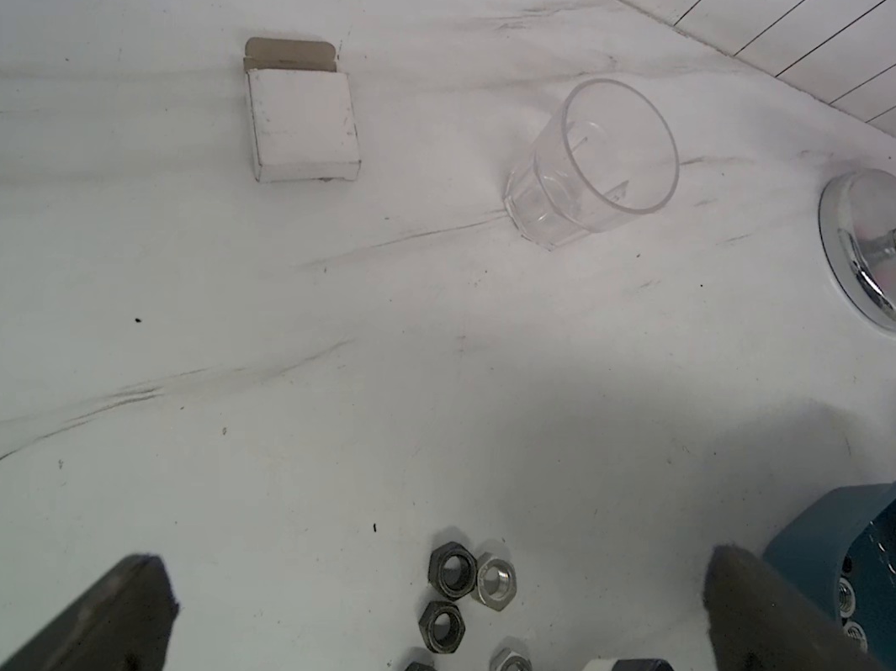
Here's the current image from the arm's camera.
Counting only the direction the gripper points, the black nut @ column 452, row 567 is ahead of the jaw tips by 145 mm.
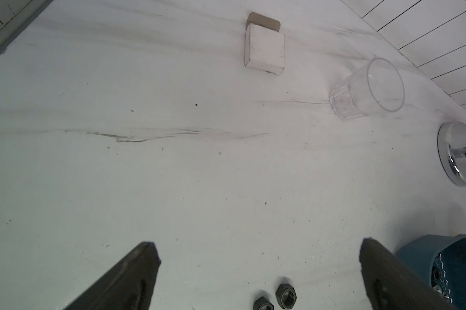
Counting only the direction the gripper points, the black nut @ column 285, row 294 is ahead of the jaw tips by 100 mm.
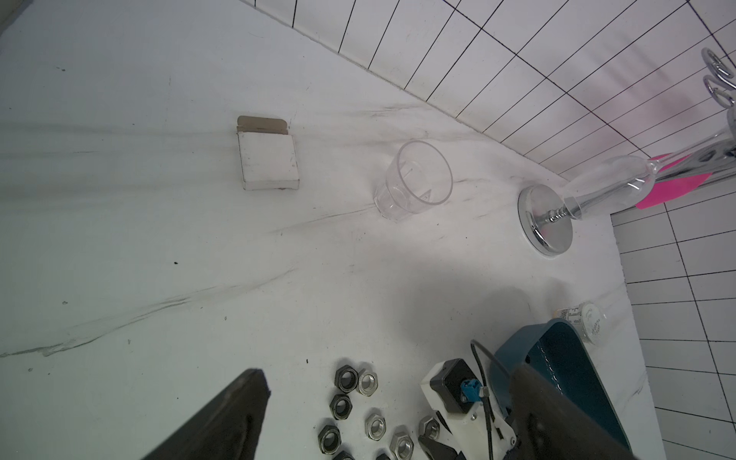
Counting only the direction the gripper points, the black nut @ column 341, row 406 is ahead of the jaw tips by 111 mm.
